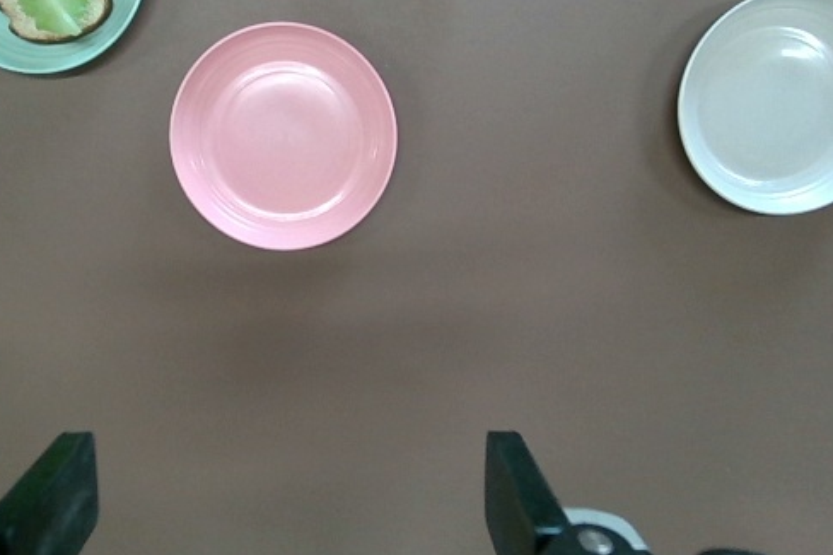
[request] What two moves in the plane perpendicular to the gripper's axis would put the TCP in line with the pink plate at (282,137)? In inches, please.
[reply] 1.5 inches to the left; 3.0 inches up.
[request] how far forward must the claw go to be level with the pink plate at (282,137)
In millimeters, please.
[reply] 442 millimeters.
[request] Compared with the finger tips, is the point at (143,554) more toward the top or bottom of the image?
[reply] Bottom.
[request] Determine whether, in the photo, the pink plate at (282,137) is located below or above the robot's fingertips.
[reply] Above.
